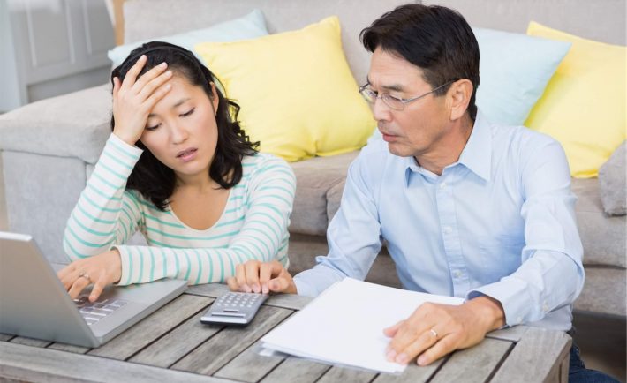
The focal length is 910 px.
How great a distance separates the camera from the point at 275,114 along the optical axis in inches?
111

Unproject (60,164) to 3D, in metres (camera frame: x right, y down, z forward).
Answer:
(-0.78, -0.08, 2.79)

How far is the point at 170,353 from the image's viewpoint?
4.00ft

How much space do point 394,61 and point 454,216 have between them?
0.32m

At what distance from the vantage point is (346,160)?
279 centimetres

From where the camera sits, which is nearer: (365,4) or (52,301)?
(52,301)

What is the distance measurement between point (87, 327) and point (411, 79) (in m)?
0.70

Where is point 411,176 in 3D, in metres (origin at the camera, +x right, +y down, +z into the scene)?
(0.19, -0.03, 1.72)

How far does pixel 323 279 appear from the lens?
163 cm

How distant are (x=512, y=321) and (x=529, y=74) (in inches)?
58.6

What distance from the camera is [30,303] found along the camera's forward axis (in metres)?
1.24

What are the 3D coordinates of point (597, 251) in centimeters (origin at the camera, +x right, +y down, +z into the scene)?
(70, 15, 224)

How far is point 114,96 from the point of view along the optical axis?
66.0 inches

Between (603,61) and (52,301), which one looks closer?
(52,301)

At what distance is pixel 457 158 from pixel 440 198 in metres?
0.08

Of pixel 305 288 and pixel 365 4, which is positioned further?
pixel 365 4

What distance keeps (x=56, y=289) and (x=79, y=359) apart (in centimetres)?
10

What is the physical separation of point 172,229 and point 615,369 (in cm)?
120

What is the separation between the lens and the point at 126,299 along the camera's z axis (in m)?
1.41

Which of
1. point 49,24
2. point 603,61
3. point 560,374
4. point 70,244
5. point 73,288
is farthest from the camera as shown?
point 49,24

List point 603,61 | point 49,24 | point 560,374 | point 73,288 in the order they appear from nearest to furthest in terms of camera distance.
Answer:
point 560,374, point 73,288, point 603,61, point 49,24

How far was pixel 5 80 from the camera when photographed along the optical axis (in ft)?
15.2

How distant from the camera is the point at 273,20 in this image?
10.5ft
